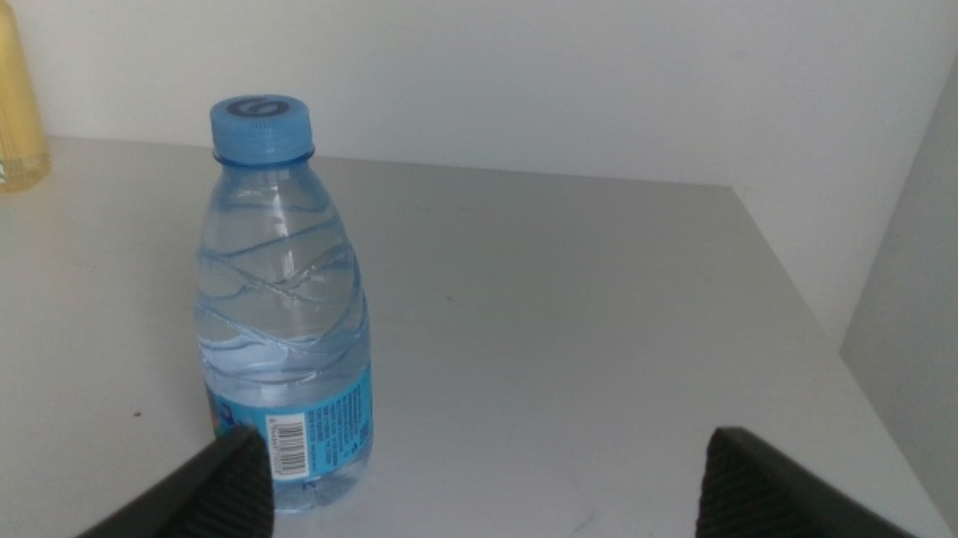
[request] Along the viewing direction, how far away is the blue cap at 261,131, in mm? Digits only.
[reply] 215
[request] What is the distance that the fingertips are from the bottle at 280,310, in mm? Digits only.
[reply] 141
[request] Which side would I find the blue cap at 261,131 on relative to my fingers, left or right?
[reply] left
